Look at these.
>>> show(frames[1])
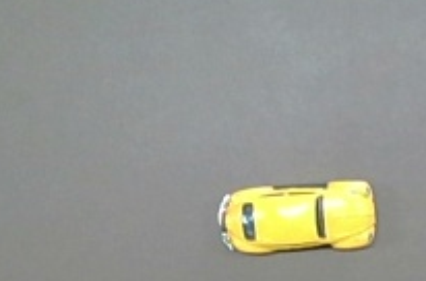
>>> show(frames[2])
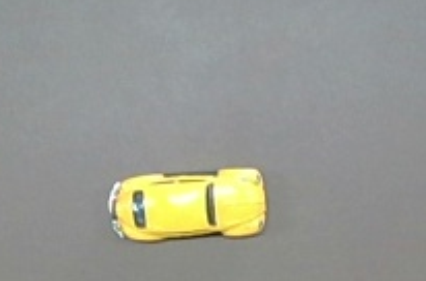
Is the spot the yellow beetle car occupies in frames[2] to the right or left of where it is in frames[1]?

left

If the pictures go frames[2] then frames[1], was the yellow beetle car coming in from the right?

no

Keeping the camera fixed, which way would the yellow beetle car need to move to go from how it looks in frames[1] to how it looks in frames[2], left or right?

left

